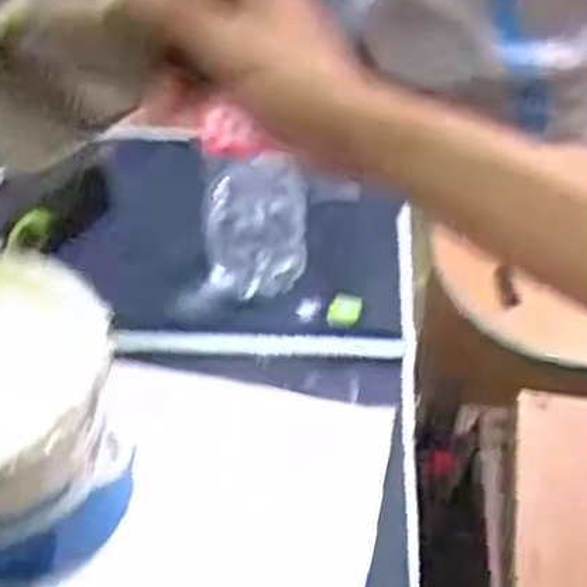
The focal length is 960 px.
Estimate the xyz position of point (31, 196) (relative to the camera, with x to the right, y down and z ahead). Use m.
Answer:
(-0.257, -0.095, 0.932)

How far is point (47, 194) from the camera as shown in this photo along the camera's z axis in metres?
0.935

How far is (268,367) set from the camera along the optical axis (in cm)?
86.8

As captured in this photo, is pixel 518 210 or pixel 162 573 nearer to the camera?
pixel 518 210

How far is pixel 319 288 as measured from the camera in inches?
36.15

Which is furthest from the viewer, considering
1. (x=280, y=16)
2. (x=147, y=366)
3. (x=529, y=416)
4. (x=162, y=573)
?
(x=529, y=416)

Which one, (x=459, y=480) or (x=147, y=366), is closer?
(x=147, y=366)

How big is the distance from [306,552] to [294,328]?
0.736 ft

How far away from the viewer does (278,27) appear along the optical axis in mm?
431

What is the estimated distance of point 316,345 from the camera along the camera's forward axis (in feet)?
2.884

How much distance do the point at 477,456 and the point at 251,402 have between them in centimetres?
30.3

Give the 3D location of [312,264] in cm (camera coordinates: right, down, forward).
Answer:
(1.8, -2.8, 91.8)

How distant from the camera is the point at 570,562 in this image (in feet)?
3.314

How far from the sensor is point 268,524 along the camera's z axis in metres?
0.765

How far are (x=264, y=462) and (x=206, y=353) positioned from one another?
127 millimetres

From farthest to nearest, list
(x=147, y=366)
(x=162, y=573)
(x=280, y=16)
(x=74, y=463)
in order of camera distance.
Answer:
1. (x=147, y=366)
2. (x=162, y=573)
3. (x=74, y=463)
4. (x=280, y=16)

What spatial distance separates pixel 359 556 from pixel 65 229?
0.435 metres

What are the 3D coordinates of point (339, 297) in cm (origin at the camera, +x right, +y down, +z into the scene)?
(4.3, 0.3, 90.4)

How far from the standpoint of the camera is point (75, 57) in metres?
0.445

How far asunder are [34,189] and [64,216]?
0.039 m

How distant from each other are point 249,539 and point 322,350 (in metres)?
0.195

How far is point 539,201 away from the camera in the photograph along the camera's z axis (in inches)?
18.01

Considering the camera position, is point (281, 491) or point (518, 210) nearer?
point (518, 210)
